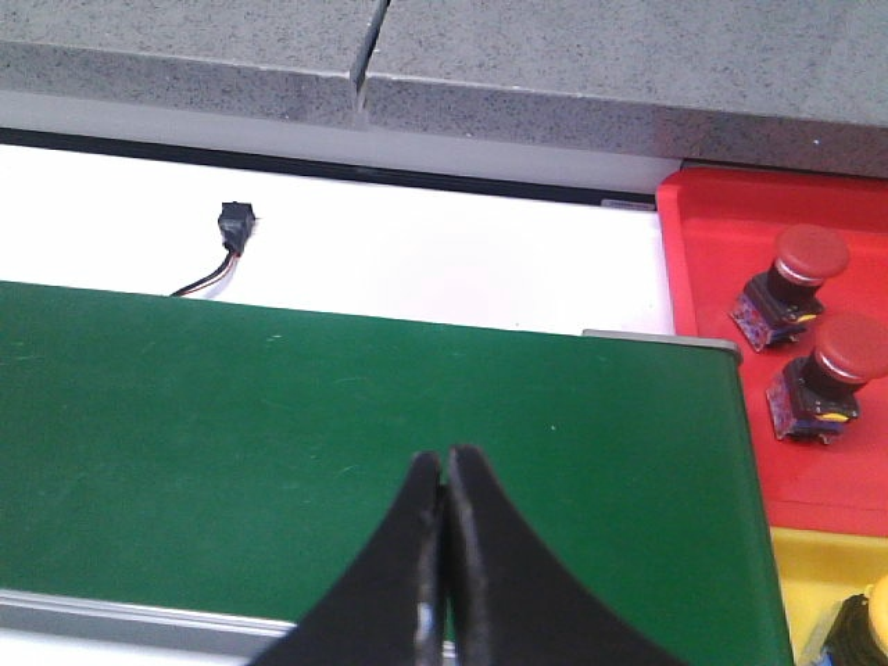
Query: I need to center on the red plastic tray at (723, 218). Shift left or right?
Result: right
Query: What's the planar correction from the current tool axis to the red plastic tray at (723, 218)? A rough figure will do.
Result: 0.19 m right, 0.03 m down
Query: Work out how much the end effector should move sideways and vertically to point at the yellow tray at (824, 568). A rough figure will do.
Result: 0.18 m right, 0.16 m down
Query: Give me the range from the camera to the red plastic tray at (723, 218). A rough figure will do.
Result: 0.48 m
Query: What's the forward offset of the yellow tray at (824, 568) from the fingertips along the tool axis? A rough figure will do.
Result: 0.17 m
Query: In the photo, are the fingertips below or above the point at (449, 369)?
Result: below
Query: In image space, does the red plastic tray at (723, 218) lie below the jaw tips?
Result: no
